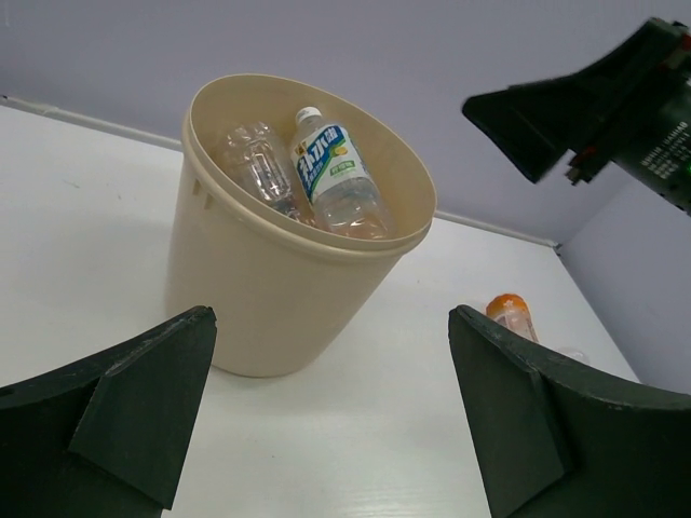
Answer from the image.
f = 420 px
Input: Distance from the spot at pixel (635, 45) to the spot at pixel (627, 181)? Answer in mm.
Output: Roughly 869 millimetres.
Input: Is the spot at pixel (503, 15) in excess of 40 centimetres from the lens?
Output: Yep.
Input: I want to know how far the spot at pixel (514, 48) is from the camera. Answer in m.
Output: Roughly 0.679 metres.
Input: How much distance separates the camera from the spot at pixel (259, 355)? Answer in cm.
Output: Roughly 42.1 centimetres.
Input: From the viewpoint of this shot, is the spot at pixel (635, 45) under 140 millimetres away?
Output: Nope.
